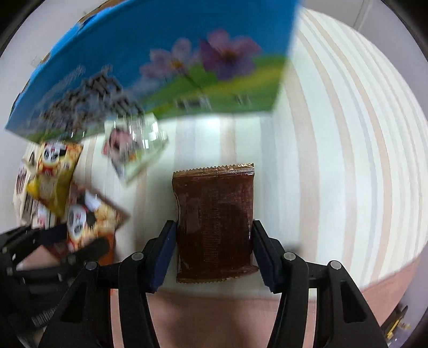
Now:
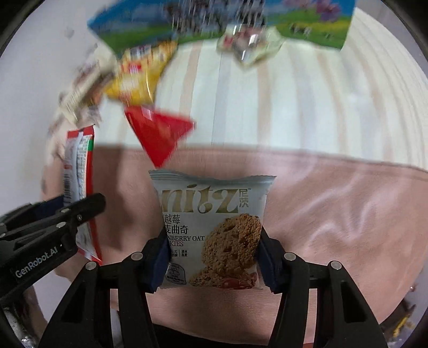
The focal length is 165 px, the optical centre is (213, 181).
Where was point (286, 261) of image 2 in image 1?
on the gripper
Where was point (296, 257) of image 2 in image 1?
on the gripper
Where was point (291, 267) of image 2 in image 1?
on the gripper
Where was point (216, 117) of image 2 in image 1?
hidden
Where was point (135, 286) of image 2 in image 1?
on the gripper
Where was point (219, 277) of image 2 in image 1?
moved
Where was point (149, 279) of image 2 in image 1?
on the gripper
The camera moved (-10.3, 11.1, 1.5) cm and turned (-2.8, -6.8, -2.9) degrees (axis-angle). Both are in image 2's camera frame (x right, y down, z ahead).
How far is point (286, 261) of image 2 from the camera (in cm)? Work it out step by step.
Same point in image 1: it moves with the camera, so can't triangulate
Estimated depth: about 6.8 cm
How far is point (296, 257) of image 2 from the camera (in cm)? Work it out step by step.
Same point in image 1: it moves with the camera, so can't triangulate
Estimated depth: about 6.9 cm
